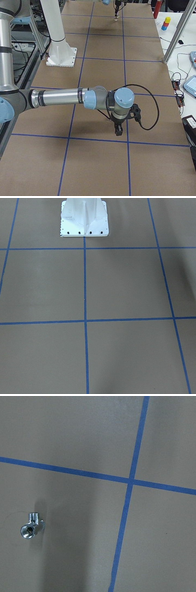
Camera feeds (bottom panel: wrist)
Need the farther of the spot at pixel 40,448 and the chrome pipe near 31,526 from the camera.
=> The spot at pixel 40,448
How far does the spot at pixel 143,405 lie from the point of view of this shot? Round it.
=> Approx. 0.35 m
What is the depth value of the spot at pixel 68,449? Round it.
=> Approx. 0.36 m
Determine the distance from the spot at pixel 40,448 to the chrome pipe near 31,526. Round it.
=> Approx. 0.15 m
